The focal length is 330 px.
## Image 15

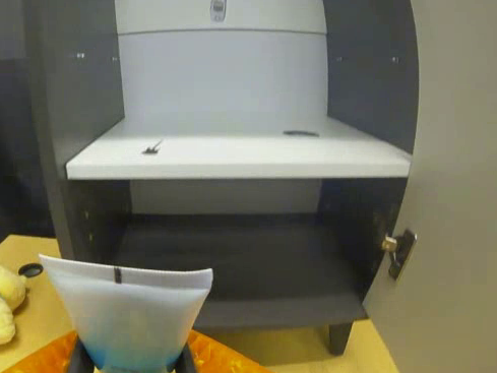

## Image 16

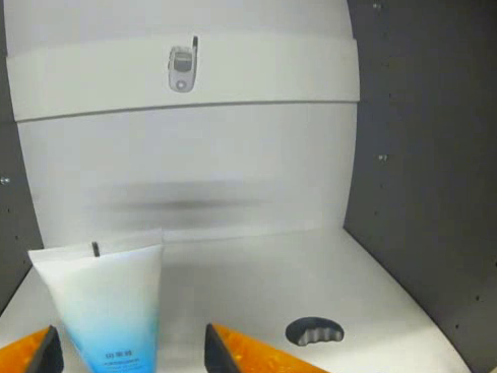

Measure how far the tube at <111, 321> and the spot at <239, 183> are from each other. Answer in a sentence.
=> The 3D distance between the tube at <111, 321> and the spot at <239, 183> comes to 23.2 centimetres.
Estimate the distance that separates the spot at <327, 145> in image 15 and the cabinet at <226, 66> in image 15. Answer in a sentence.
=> The segment joining the spot at <327, 145> in image 15 and the cabinet at <226, 66> in image 15 has a length of 25.3 centimetres.
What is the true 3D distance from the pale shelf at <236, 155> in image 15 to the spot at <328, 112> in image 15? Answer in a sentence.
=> As the crow flies, the pale shelf at <236, 155> in image 15 to the spot at <328, 112> in image 15 is 31.3 centimetres.
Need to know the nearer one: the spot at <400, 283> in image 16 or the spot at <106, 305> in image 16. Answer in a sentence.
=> Between the spot at <106, 305> in image 16 and the spot at <400, 283> in image 16, the nearer to the camera turns out to be the spot at <106, 305> in image 16.
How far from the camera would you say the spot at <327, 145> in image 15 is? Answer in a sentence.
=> In camera coordinates, the spot at <327, 145> in image 15 has a depth of 35.0 centimetres.
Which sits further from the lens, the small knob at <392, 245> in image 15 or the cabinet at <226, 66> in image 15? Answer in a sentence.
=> Between the cabinet at <226, 66> in image 15 and the small knob at <392, 245> in image 15, the one lying at greater depth is the cabinet.
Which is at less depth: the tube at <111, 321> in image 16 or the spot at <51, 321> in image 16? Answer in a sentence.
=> Between the tube at <111, 321> in image 16 and the spot at <51, 321> in image 16, the one more in the foreground is the tube at <111, 321> in image 16.
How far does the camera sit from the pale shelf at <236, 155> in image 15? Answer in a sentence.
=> The range from the camera to the pale shelf at <236, 155> in image 15 is 30.0 centimetres.
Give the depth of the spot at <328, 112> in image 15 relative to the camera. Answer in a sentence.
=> Looking through the camera, the spot at <328, 112> in image 15 is about 54.9 centimetres away.
